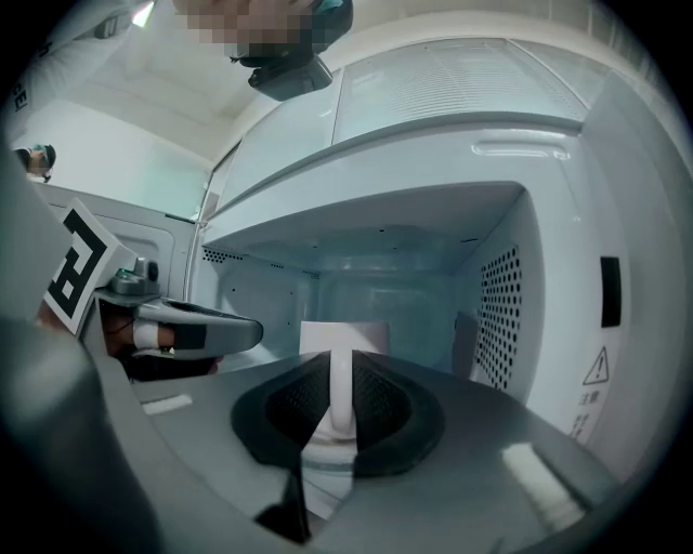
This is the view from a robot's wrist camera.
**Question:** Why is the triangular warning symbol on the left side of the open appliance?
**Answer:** It's actually on the right side of the appliance's opening, not the left.

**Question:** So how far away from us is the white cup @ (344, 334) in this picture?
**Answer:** Approximately 11.1 cm.

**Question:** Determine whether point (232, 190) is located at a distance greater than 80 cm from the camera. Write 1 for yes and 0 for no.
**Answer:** 1

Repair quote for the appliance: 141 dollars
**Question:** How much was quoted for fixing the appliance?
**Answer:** The repair quote is 141 dollars.

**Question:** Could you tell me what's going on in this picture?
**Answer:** A wide-angle view looks past a gripper into an open, pale appliance that looks like a microwave, with rows of small holes in its inner walls. Another gripper-like device with a black-and-white square marker is on the left. Part of a person with a blurred face is at the top.

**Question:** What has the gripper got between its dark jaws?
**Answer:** It is holding a white object by its handle, which looks like a cup.

